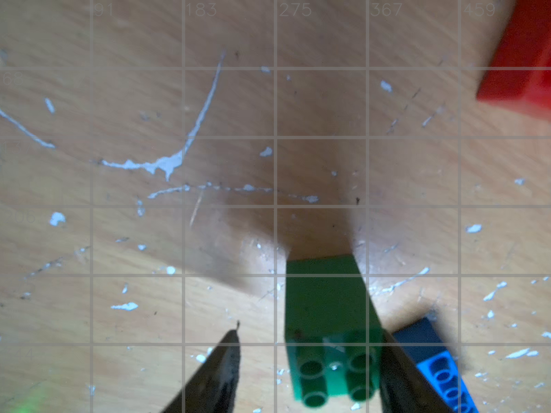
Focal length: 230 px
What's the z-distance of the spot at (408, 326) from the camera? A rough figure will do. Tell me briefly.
5 inches.
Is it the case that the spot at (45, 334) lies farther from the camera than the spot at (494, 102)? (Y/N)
Y
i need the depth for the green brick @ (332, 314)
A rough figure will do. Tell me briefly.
3 inches or so.
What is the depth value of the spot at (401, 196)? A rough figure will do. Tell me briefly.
Its depth is about 4 inches.
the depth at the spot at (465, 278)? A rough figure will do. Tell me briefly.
Close to 4 inches.
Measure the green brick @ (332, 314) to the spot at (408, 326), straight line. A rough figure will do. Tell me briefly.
About 3 inches apart.
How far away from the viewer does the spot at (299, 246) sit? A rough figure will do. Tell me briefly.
I'd say 4 inches.
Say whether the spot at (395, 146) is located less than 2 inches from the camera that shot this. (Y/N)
N
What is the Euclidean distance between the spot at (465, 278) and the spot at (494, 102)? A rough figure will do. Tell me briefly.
roughly 3 inches
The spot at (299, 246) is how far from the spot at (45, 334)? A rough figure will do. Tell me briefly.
I get 5 inches.
